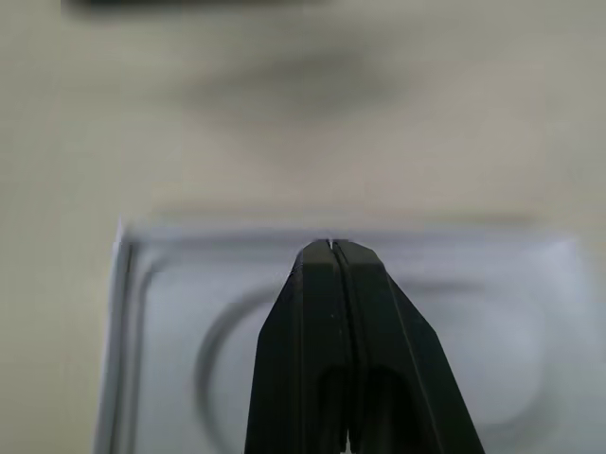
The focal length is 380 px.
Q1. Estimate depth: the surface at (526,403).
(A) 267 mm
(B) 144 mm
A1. B

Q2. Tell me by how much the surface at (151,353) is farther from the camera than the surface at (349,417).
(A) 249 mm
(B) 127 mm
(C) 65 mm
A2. C

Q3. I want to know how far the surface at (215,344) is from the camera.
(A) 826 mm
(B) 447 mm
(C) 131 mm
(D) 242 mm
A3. C

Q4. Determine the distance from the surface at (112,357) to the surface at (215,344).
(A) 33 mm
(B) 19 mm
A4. A

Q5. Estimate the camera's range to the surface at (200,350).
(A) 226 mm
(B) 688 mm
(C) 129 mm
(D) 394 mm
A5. C

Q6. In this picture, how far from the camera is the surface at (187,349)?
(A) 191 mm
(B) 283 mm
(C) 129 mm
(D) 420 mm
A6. C

